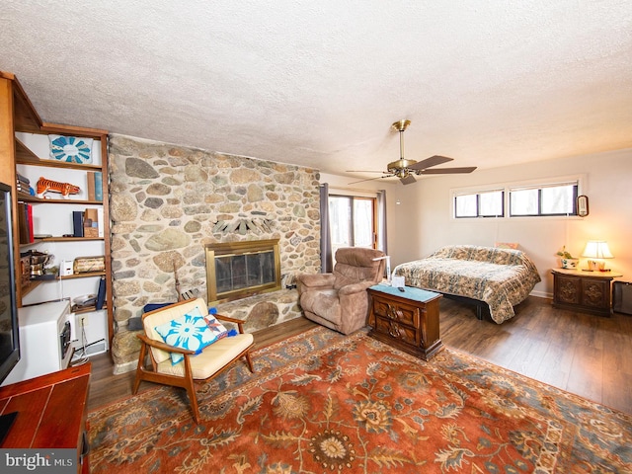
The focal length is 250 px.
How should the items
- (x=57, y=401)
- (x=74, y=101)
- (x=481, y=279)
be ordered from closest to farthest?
(x=57, y=401) → (x=74, y=101) → (x=481, y=279)

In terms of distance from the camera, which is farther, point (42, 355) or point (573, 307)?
point (573, 307)

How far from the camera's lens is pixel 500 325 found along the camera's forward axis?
3.44 metres

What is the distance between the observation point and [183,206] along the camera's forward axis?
124 inches

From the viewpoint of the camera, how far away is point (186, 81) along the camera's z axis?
5.79ft

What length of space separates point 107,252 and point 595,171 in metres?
6.88

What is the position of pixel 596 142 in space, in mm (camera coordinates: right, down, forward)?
(3784, -1270, 3420)

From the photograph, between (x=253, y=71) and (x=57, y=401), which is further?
(x=253, y=71)

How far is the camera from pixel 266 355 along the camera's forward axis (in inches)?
108

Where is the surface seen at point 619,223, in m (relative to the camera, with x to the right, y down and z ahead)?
(4.63, -0.20, 3.87)

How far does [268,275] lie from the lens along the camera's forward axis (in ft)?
13.1

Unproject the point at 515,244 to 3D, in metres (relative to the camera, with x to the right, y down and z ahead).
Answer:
(3.79, 0.14, 4.81)

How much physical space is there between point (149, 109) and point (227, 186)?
1.44 metres

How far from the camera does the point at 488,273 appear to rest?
386 cm

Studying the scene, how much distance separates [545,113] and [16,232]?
4327 millimetres

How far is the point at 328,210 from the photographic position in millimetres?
4816

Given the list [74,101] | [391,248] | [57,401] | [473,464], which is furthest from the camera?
[391,248]

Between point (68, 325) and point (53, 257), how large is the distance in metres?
0.95

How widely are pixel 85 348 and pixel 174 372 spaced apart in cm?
158

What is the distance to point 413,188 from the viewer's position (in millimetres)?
6340

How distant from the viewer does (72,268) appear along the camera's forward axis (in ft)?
8.54

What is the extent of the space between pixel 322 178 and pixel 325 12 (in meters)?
3.73

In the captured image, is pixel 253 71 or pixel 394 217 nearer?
pixel 253 71
